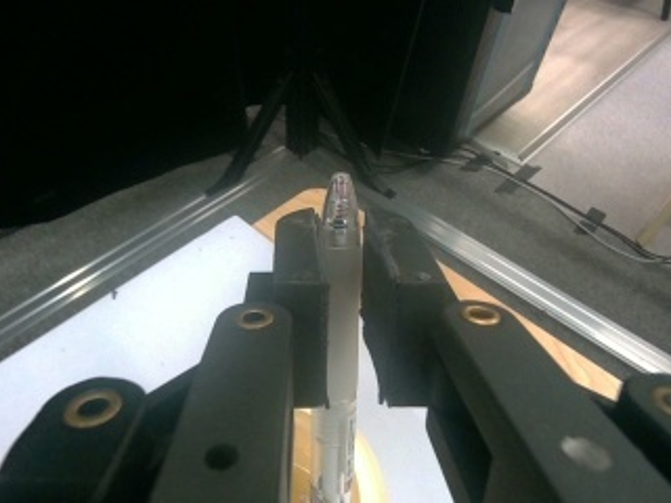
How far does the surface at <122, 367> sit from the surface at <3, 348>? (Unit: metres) 0.983
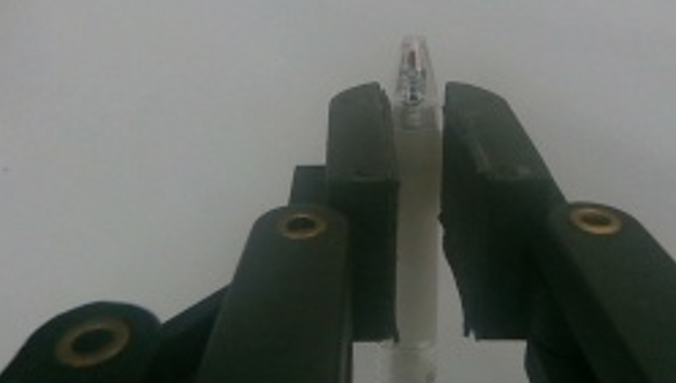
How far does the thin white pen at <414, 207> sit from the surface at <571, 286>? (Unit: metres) 0.036
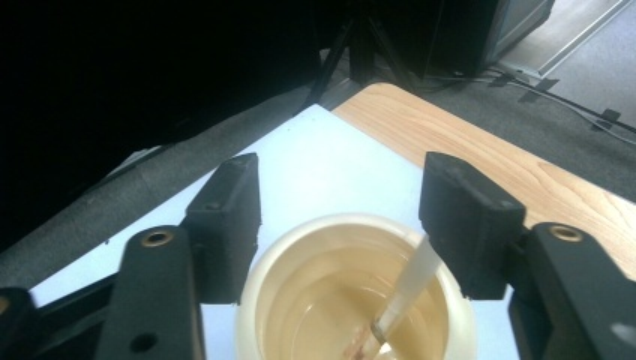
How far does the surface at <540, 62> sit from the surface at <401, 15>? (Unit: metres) 0.743
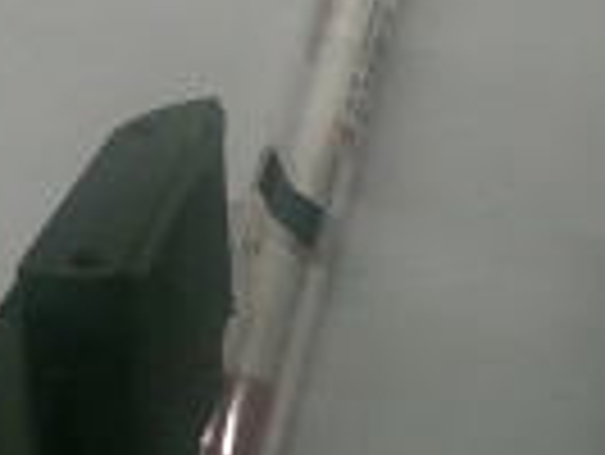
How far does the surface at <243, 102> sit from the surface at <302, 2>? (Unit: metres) 0.019
